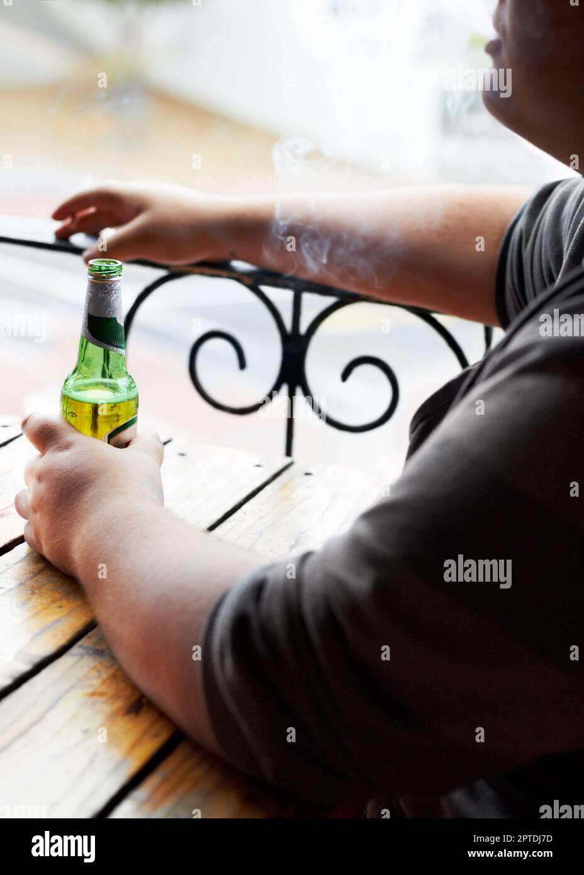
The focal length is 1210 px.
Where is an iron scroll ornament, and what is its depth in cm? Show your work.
Location: (296, 344)
Opposite edges: (133, 304), (463, 367)
Size in pixels = √((463 − 133)² + (367 − 304)²) = 336 px
Actual size ≈ 37.3 cm
Depth = focal length × actual size / size in pixels = 1210 × 37.3 / 336 = 134.3 cm
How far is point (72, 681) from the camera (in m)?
0.81
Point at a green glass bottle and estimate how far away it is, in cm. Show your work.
Location: (101, 363)
Opposite edges: (101, 258), (103, 440)
Size in pixels = √((103 − 101)² + (440 − 258)²) = 182 px
Actual size ≈ 14.2 cm
Depth = focal length × actual size / size in pixels = 1210 × 14.2 / 182 = 94.4 cm
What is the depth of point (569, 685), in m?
0.70
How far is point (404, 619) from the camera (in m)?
0.69
